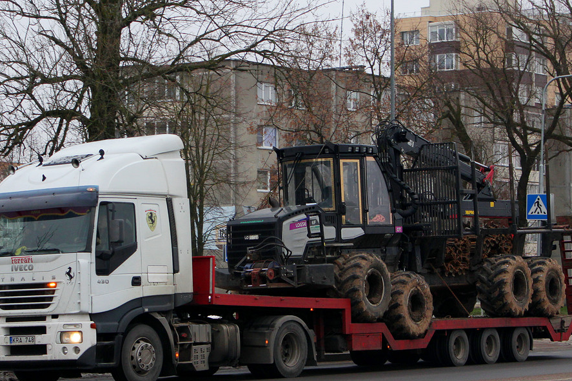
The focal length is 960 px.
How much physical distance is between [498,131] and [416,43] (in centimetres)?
618

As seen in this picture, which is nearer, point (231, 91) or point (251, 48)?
point (251, 48)

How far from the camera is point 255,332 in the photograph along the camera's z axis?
1508 cm

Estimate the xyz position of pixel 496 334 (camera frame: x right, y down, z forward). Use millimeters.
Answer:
(4186, 2866, 19216)

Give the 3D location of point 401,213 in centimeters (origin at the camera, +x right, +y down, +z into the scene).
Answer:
(220, 44, 1840)

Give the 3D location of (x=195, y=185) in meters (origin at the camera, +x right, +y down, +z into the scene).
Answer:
(-2.98, -0.15, 31.63)

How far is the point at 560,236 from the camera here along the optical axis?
21.6m

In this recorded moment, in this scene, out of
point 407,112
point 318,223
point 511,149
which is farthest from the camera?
point 511,149

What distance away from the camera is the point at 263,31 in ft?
77.1

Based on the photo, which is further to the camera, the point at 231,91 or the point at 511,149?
the point at 511,149

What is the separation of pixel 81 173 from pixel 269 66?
34.4ft

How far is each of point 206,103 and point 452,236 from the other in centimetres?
795

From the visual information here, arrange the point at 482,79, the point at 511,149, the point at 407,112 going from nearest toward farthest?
the point at 407,112
the point at 482,79
the point at 511,149

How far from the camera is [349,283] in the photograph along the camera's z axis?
641 inches

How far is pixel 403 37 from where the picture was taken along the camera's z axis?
4538 cm

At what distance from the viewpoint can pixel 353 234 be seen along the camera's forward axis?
17.2m

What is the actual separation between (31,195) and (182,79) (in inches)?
408

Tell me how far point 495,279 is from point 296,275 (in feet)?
17.0

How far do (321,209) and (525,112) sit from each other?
31.2 meters

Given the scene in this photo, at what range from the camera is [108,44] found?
2144cm

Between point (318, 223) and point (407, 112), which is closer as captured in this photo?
point (318, 223)

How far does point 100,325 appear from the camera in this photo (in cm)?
1307

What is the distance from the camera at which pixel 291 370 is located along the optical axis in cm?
1541
